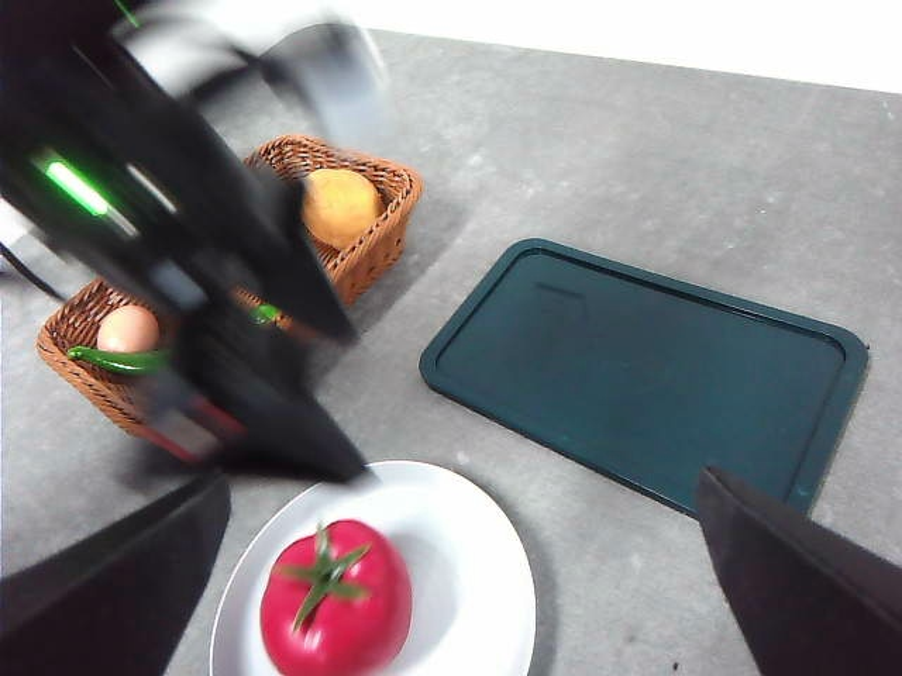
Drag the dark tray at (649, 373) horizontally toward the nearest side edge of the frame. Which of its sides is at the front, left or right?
Right

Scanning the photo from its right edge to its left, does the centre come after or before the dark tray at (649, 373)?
After

